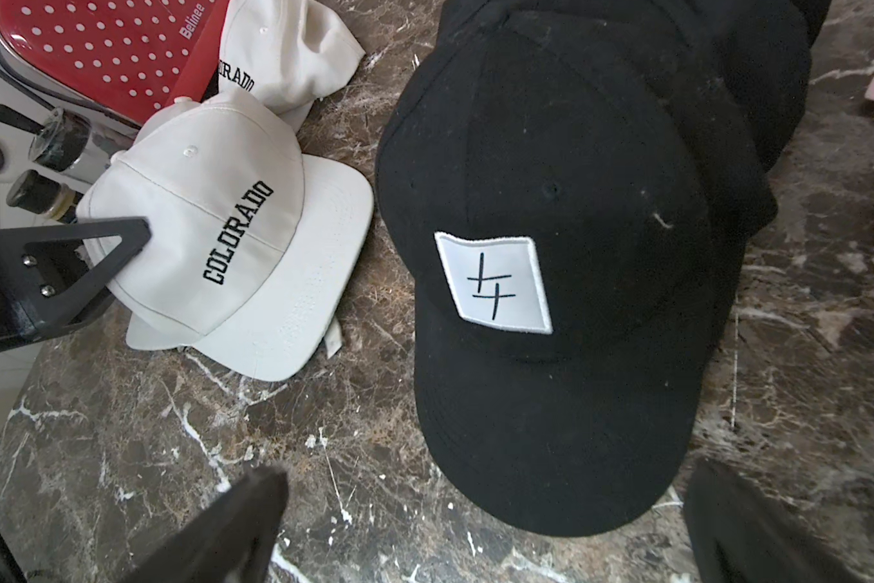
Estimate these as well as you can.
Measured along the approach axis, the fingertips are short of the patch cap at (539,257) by 0.091 m.
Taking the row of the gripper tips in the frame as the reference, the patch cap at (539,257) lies above it.
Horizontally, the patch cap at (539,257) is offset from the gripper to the right.
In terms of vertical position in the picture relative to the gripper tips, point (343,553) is further down.
